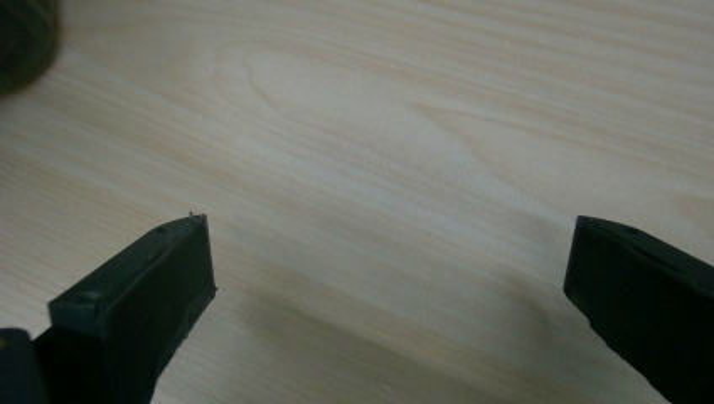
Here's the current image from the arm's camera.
Operator: Is the spot at pixel (448, 275) less than 20cm from the camera? Yes or no?
Robot: yes
Operator: Find the depth of the spot at pixel (527, 310). Report lengths in centimeters.
Robot: approx. 10.6cm
Operator: distance from camera to the spot at pixel (290, 47) (centimeters)?
Robot: approx. 14.6cm
Operator: Pick the farther one: the spot at pixel (684, 111) or the spot at pixel (204, 47).
Robot: the spot at pixel (204, 47)
Operator: Is the spot at pixel (404, 133) at less than 9cm from the camera? Yes or no?
Robot: no
